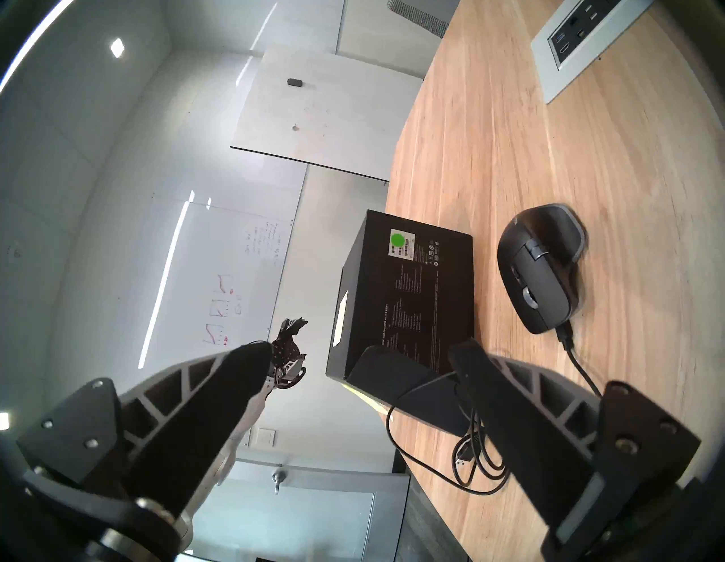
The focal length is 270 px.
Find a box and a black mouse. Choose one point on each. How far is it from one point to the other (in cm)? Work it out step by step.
Box: at (403, 307), depth ≈ 32.3 cm
Black mouse: at (527, 248), depth ≈ 21.1 cm
Difference in the image plane ≈ 10.2 cm
Depth difference = 32.3 − 21.1 = 11.2 cm
Straight-line distance = √(difference in the image plane² + depth difference²) = √(10.2² + 11.2²) = 15.1 cm
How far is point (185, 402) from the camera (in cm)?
6.4
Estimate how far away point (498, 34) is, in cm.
37.5
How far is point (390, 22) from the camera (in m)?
2.08
